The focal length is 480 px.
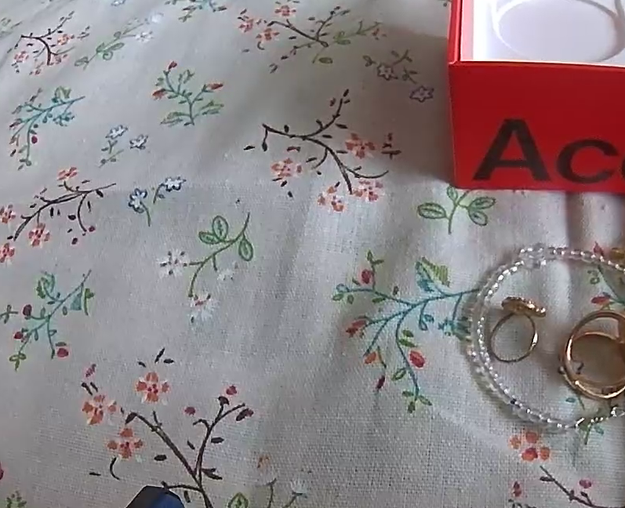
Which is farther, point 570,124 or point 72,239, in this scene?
point 72,239

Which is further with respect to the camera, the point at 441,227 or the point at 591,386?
the point at 441,227

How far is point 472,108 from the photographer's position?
170 mm

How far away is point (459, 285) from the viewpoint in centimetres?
17.9

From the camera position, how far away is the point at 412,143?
0.712ft

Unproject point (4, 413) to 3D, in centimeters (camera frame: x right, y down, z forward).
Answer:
(-11.6, 5.3, 18.2)

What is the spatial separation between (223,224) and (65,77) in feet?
0.55

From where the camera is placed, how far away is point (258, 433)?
0.543 feet

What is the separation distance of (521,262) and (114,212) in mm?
157

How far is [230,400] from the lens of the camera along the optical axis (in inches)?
6.82

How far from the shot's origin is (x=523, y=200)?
19.5 centimetres

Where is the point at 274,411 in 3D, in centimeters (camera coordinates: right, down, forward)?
(-1.3, 4.7, 16.9)

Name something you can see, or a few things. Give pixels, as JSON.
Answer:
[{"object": "clear bead bracelet", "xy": [498, 365]}]

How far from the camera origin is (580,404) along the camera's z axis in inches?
5.90

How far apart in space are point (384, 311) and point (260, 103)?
0.12 m

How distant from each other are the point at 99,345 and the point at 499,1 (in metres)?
0.20

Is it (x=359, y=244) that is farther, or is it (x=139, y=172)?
(x=139, y=172)

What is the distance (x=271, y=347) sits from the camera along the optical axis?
0.18m
